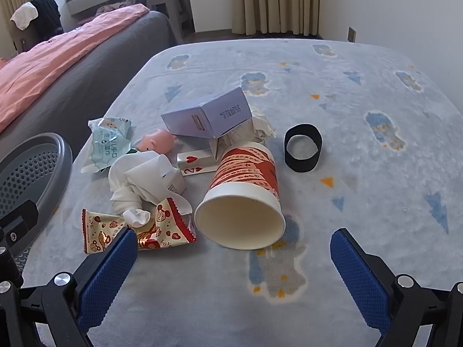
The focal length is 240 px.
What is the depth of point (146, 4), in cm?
176.6
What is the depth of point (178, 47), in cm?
58.7
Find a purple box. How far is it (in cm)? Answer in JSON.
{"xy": [207, 115], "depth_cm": 19.5}
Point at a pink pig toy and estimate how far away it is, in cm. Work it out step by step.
Location: (156, 141)
Edges: (141, 139), (175, 143)
Span in pixels = sqrt((175 - 141)^2 + (143 - 139)^2) = 34 px
Real span ≈ 4.2 cm
Distance = focal length * real span / span in pixels = 240 * 4.2 / 34 = 29.6 cm
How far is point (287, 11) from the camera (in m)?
1.606
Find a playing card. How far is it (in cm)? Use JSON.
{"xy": [195, 164], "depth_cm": 27.7}
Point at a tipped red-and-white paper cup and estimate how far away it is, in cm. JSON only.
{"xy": [246, 198], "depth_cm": 16.4}
